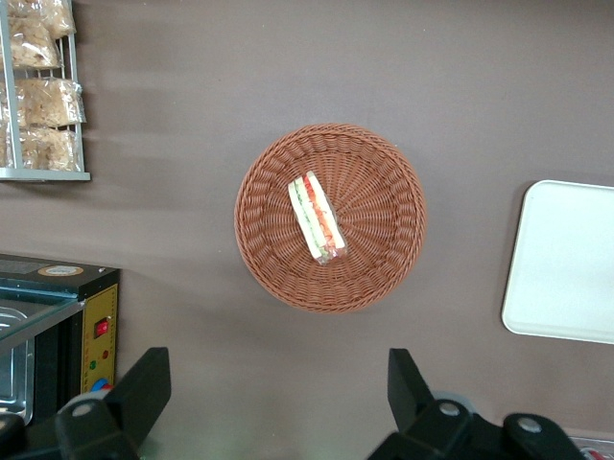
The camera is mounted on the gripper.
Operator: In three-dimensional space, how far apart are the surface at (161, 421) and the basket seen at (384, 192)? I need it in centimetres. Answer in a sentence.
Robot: The distance from the surface at (161, 421) to the basket seen at (384, 192) is 58.1 cm.
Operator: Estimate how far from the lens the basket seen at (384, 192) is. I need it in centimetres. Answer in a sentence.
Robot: Along the camera's viewing axis, the basket seen at (384, 192) is 60.7 cm out.
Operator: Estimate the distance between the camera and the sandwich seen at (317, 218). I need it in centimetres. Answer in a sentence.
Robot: The sandwich seen at (317, 218) is at a depth of 52.7 cm.
